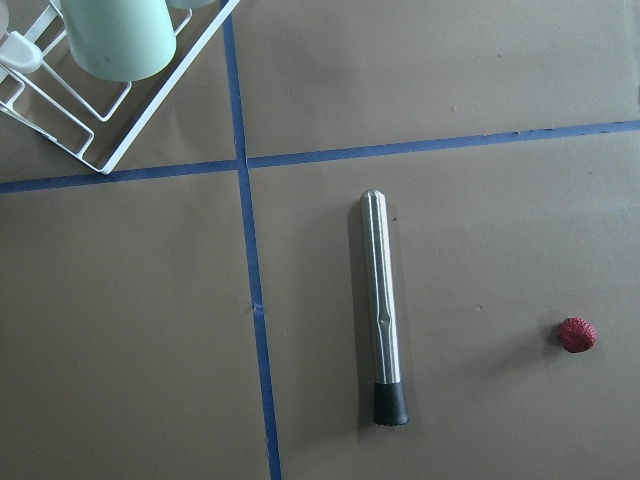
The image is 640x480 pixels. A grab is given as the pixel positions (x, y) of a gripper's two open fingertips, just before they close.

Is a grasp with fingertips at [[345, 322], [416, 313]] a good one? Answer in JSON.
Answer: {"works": true}

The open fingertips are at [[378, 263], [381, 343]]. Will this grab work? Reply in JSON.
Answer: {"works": false, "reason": "too_narrow"}

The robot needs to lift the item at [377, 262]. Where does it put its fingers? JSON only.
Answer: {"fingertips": [[357, 305], [403, 302]]}

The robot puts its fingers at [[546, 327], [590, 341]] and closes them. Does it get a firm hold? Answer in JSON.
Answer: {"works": true}

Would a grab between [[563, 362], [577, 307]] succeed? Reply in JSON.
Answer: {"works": true}

